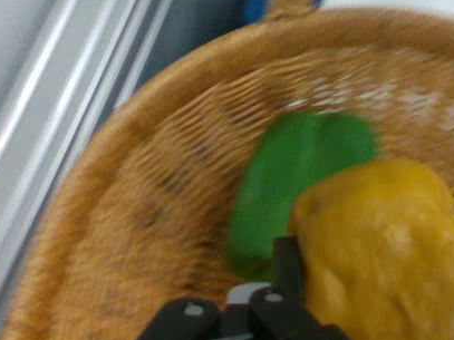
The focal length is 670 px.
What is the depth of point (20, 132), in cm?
46.5
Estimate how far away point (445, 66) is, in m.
0.318
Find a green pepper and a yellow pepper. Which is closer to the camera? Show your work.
Green pepper: at (307, 145), depth ~ 29.9 cm
Yellow pepper: at (394, 261), depth ~ 15.4 cm
Compare the depths: 15.4 < 29.9
Closer to the camera: yellow pepper
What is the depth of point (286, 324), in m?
0.119
